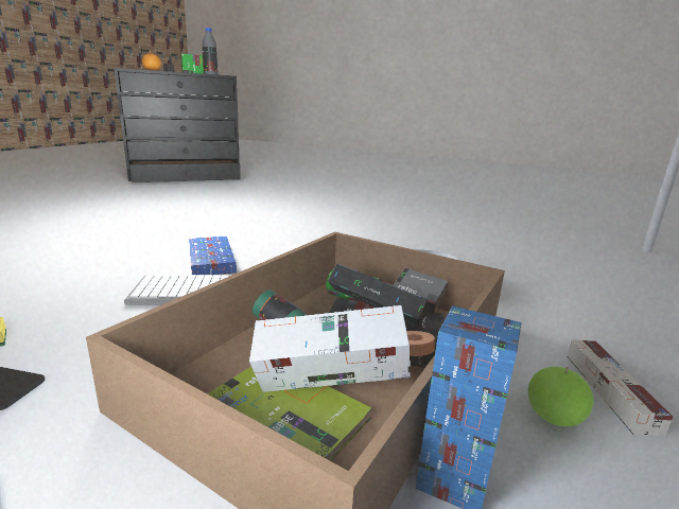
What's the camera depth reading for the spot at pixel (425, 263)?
Around 90.6 centimetres.
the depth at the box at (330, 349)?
It's roughly 55.8 centimetres from the lens.
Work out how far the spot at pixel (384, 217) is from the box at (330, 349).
Around 112.2 centimetres, point to point.
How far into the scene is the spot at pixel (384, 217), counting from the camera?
163.1 centimetres or so.
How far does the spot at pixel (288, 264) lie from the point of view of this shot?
Estimated at 86.7 centimetres.
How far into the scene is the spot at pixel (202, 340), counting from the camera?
Approximately 70.5 centimetres.
